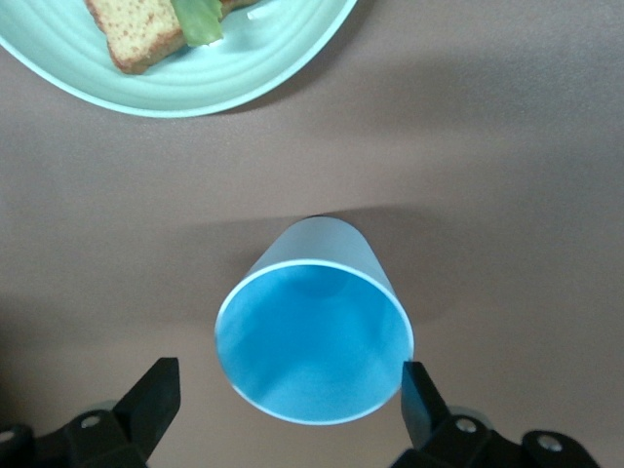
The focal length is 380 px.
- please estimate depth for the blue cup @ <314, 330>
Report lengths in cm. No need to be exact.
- 21 cm
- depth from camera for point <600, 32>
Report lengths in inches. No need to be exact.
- 7 in
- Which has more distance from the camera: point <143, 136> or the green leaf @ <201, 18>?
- point <143, 136>
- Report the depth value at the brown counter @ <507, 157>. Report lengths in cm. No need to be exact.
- 20 cm
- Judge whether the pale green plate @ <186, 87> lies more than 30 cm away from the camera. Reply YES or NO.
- NO
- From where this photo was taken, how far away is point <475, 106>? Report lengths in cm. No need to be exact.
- 19 cm
